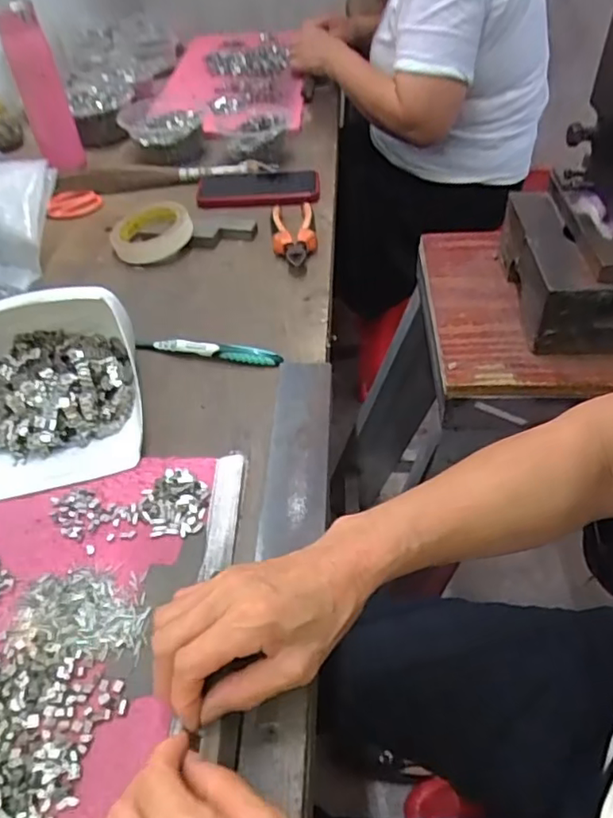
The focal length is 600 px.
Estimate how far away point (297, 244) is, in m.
0.717
